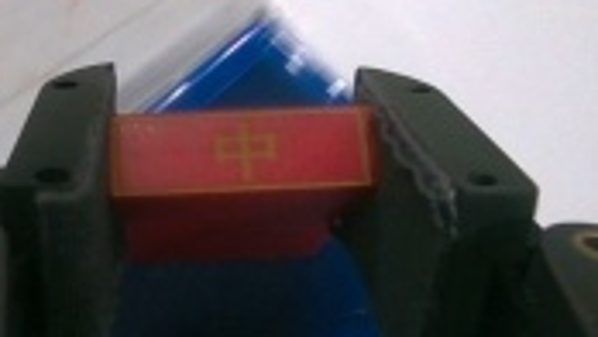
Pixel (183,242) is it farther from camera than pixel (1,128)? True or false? false
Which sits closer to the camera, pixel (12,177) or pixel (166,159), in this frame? The closer one is pixel (12,177).
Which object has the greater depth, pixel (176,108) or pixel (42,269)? Pixel (176,108) is the farther one.
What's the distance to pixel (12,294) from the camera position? The camera is 0.069 meters from pixel (12,294).
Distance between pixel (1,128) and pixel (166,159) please Best guess: 0.101 meters.
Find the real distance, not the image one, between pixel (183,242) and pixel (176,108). Approximately 0.070 meters.
